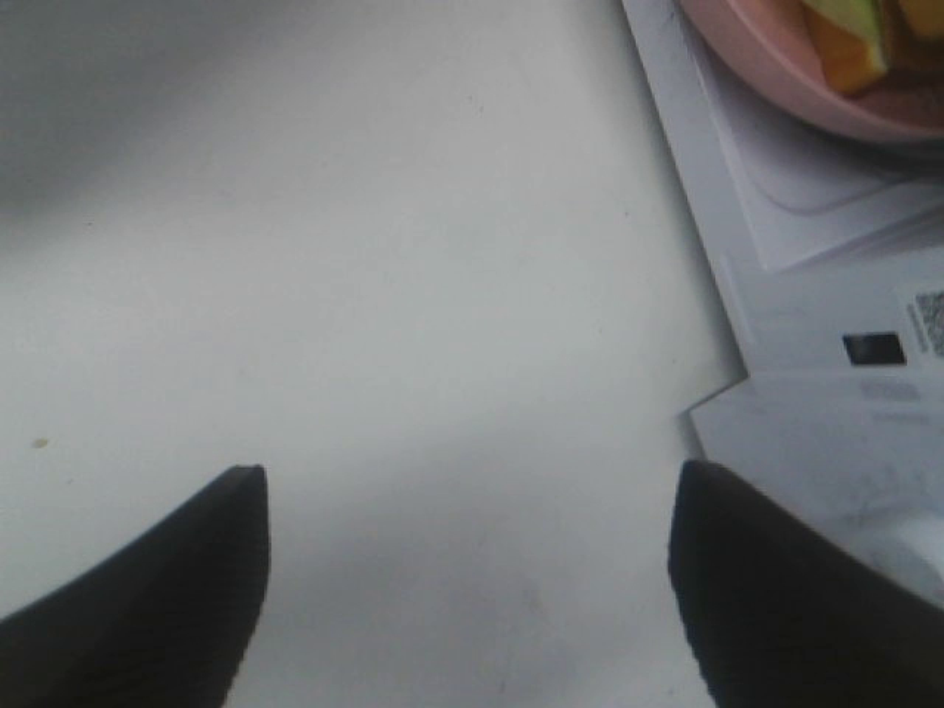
Prompt: Need to move the gripper away from the sandwich at (847,44) — which way sideways should it go?
Response: left

Prompt: Given the fingertips' 39 cm straight-line range, does the plate at (798,74) lie out of range?
Response: nope

